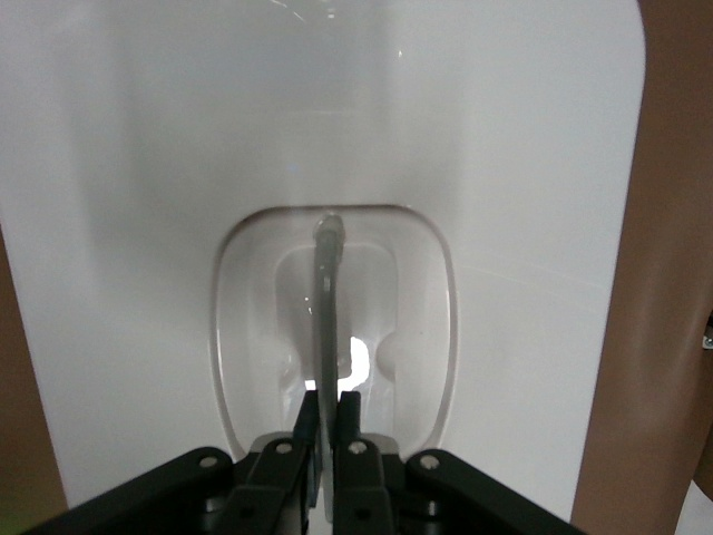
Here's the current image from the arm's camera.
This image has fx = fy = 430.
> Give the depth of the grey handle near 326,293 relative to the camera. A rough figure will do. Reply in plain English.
Along the camera's viewing axis, the grey handle near 326,293 is 19 cm out.
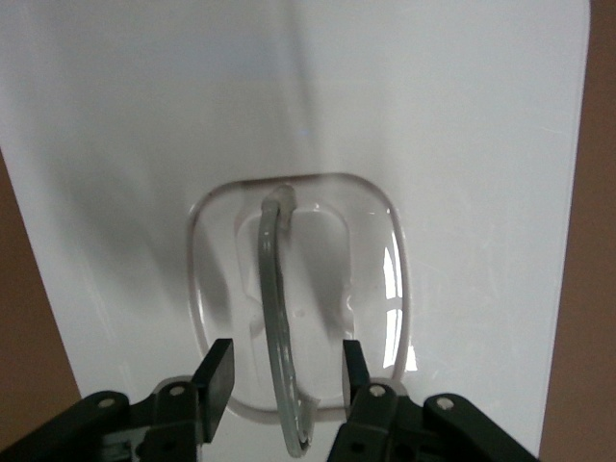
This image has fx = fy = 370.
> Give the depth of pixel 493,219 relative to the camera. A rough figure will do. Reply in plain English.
Along the camera's viewing axis, pixel 493,219 is 18 cm out.
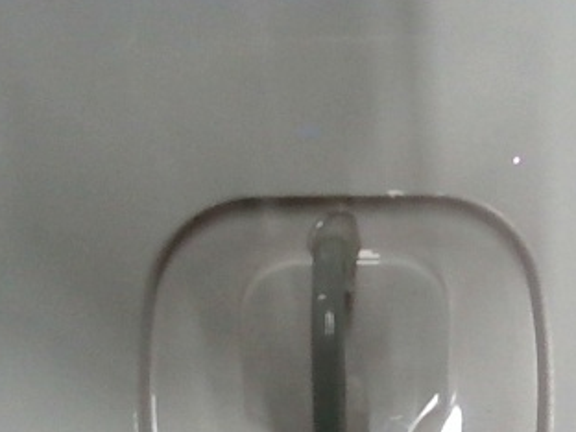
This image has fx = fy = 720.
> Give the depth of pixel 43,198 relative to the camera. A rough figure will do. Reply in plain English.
Along the camera's viewing axis, pixel 43,198 is 21 cm out.
